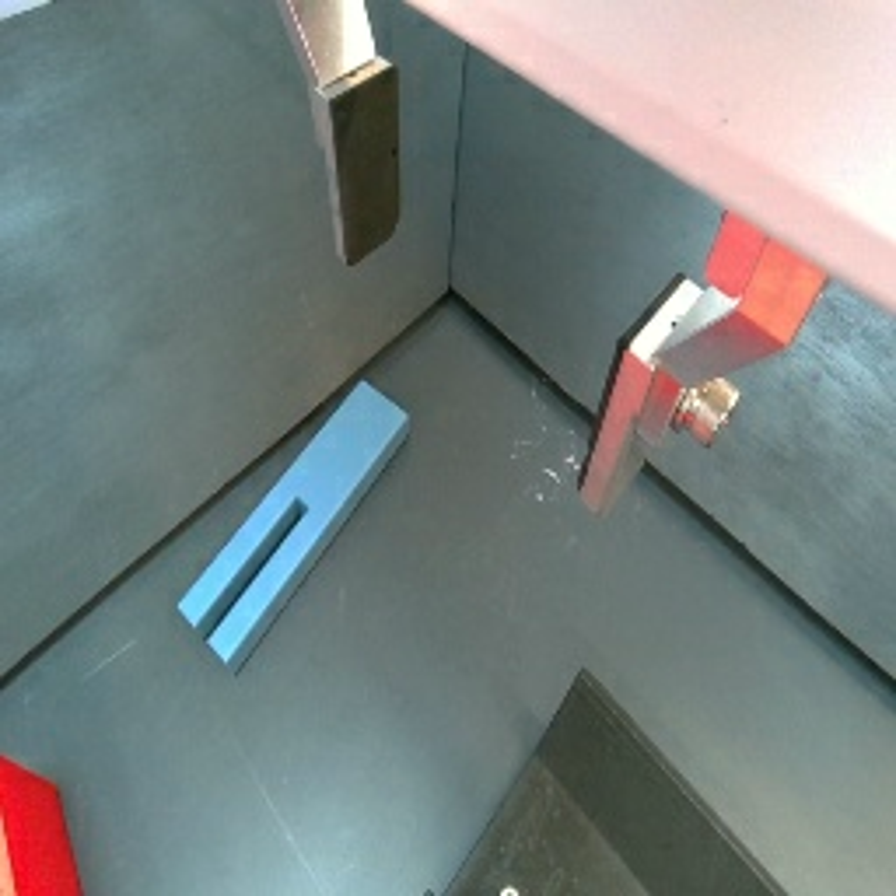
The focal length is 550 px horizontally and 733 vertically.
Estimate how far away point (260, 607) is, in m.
0.288
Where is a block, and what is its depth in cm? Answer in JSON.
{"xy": [243, 589], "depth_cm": 30.8}
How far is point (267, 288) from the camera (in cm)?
33.9
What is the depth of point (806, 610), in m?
0.303
